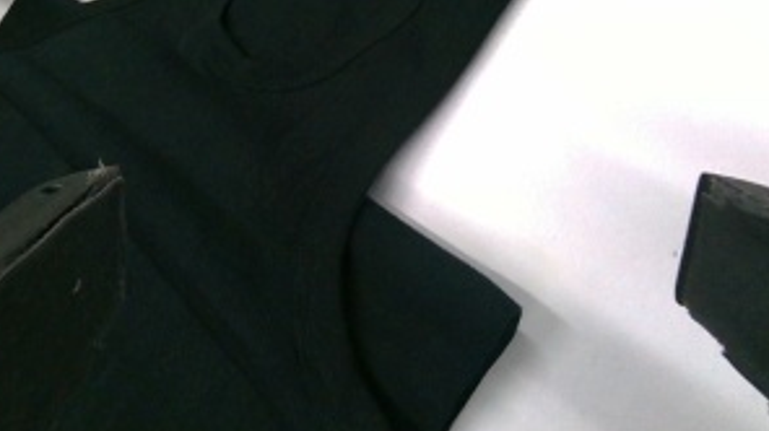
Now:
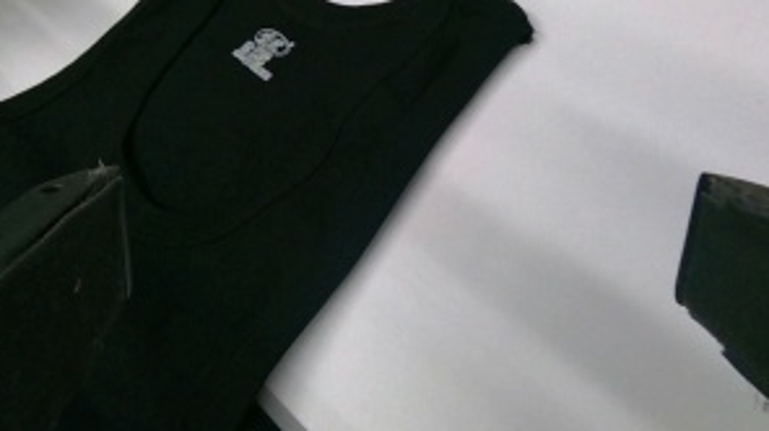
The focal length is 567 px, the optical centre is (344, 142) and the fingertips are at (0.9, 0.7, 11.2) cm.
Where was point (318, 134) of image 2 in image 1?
out of view
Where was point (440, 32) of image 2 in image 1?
out of view
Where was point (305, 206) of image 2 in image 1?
[399, 48]
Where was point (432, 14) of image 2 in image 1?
out of view
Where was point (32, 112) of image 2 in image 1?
[132, 3]
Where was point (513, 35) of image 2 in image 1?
out of view
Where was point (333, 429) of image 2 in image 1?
[438, 219]
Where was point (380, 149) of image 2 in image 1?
out of view
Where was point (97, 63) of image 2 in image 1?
out of view
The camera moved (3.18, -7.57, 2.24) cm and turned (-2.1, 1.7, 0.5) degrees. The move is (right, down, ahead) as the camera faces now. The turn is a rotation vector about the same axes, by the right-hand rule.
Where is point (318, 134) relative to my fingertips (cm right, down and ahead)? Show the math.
Same point in image 1: out of view, so can't triangulate
Depth by eye: about 23.8 cm
Right of the camera = (x - centre x) * depth / focal length = (318 - 344) * 23.8 / 567 = -1.1 cm
Down from the camera = (y - centre y) * depth / focal length = (134 - 142) * 23.8 / 567 = -0.3 cm
From the fingertips = (right, down, depth) - fingertips = (-1.1, -0.3, 23.8) - (0.9, 0.7, 11.2) = (-2.0, -1.0, 12.6) cm
Would closing now pinch that exact spot? no
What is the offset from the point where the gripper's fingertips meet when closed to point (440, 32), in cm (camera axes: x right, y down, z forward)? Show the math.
Same point in image 1: out of view, so can't triangulate
Depth by eye: about 24.4 cm
Right of the camera = (x - centre x) * depth / focal length = (440 - 344) * 24.4 / 567 = 4.1 cm
Down from the camera = (y - centre y) * depth / focal length = (32 - 142) * 24.4 / 567 = -4.7 cm
From the fingertips = (right, down, depth) - fingertips = (4.1, -4.7, 24.4) - (0.9, 0.7, 11.2) = (3.2, -5.4, 13.2) cm
Would closing now pinch that exact spot? no
